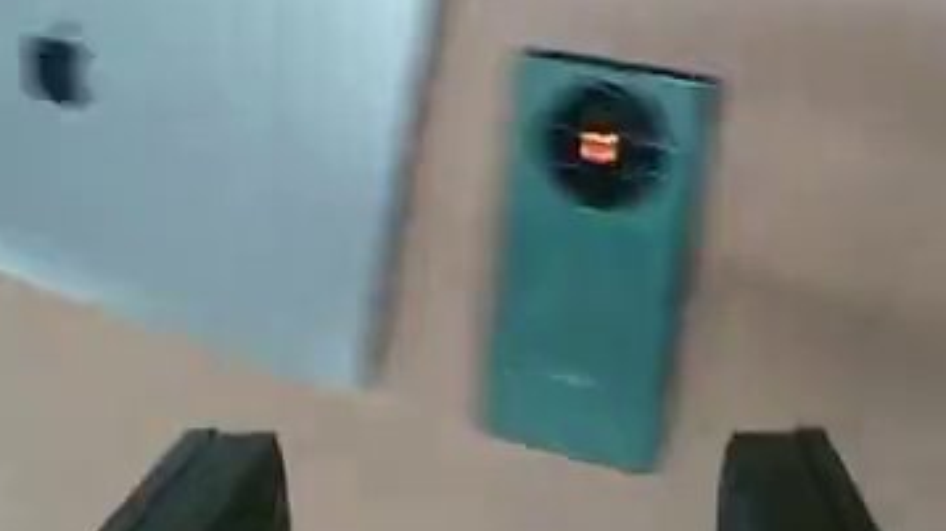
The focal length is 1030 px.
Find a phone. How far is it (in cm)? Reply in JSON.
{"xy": [593, 254], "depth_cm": 38.2}
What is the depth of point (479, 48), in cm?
37.6
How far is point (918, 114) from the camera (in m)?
0.343
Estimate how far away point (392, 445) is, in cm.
42.6
